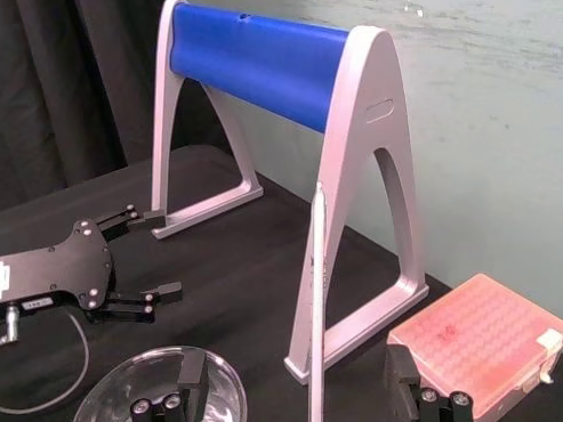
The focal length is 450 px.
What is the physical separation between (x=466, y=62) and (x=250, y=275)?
0.431 m

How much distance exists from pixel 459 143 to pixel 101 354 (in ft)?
1.905

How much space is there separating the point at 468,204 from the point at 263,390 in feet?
1.658

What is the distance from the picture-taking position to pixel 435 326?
0.358 metres

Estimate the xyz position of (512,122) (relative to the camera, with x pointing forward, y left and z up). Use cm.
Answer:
(61.9, -31.6, 12.2)

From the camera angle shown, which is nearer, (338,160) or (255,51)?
(338,160)

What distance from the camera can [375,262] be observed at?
0.509 m

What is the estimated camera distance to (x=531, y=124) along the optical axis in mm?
599

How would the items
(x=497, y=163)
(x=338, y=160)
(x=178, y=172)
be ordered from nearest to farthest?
1. (x=338, y=160)
2. (x=497, y=163)
3. (x=178, y=172)

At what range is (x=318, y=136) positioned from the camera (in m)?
1.000

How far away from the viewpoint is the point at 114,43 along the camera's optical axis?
802 mm

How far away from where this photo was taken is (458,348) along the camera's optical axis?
1.115ft

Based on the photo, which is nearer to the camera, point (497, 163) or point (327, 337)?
point (327, 337)

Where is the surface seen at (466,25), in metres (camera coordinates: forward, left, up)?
(0.614, -0.253, 0.254)

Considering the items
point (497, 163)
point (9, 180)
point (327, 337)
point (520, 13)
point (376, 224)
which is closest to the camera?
point (327, 337)

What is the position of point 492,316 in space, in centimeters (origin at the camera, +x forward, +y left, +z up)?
(36.2, -16.8, -8.4)

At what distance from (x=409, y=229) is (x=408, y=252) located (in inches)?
1.36

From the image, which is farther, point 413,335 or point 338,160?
point 413,335

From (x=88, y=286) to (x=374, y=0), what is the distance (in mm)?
626

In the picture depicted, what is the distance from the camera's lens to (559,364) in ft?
1.250

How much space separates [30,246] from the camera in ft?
1.929

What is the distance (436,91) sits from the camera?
69.7 centimetres

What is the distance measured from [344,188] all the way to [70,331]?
32.3 cm
